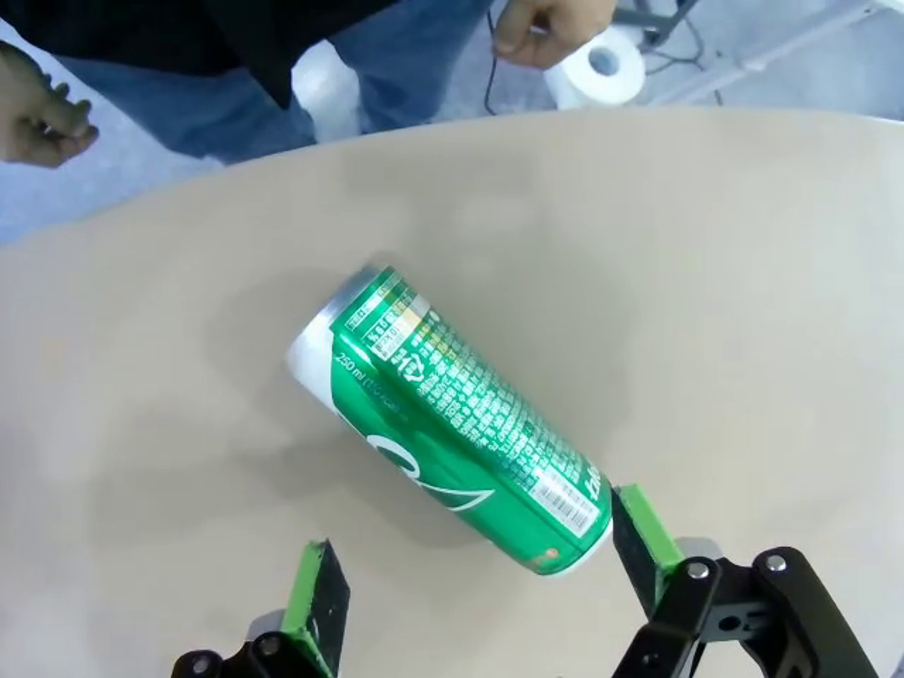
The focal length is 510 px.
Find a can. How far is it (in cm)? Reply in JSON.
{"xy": [377, 356], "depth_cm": 15.9}
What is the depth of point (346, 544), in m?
0.214
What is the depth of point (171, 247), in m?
0.179
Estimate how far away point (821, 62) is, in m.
1.186
